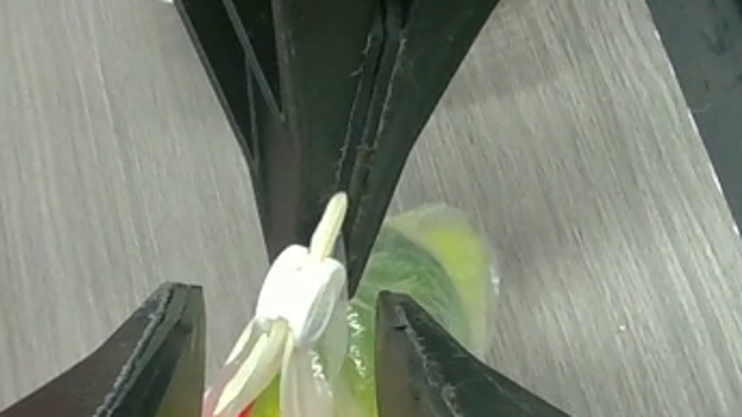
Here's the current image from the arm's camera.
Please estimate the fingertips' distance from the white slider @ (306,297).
About 0.9 centimeters
